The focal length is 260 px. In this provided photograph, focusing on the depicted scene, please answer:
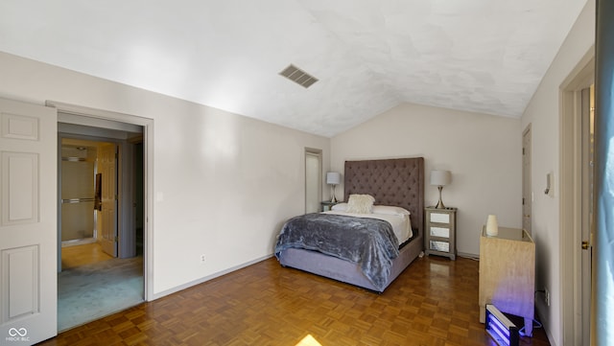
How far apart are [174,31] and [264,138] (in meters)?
2.31

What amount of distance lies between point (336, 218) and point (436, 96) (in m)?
2.43

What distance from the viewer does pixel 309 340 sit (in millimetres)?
2227

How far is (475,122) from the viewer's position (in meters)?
4.46

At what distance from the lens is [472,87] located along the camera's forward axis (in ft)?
10.6

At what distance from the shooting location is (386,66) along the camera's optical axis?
10.7ft

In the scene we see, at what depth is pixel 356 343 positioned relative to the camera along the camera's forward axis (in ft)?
7.19

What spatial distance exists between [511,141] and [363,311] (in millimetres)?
3637

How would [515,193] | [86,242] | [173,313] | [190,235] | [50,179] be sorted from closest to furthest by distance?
1. [50,179]
2. [173,313]
3. [190,235]
4. [515,193]
5. [86,242]

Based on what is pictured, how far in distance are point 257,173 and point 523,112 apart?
407cm

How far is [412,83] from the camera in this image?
3691 mm

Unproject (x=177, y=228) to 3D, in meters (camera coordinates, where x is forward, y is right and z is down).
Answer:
(3.22, -1.59, 0.68)

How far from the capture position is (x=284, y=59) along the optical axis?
3.02 meters

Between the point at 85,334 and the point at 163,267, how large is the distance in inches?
34.1

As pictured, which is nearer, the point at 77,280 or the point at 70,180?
the point at 77,280

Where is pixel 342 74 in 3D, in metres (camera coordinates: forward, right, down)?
(3.58, 0.49, -1.35)

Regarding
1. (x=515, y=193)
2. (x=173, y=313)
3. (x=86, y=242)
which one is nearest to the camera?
(x=173, y=313)

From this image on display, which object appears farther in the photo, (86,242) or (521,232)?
(86,242)

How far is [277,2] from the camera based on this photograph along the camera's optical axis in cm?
220

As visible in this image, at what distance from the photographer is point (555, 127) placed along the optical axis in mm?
2020

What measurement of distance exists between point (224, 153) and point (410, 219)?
11.2ft

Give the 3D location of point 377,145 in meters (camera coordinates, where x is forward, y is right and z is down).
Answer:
(5.41, 1.46, -0.58)

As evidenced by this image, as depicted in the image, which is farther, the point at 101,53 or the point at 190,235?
the point at 190,235
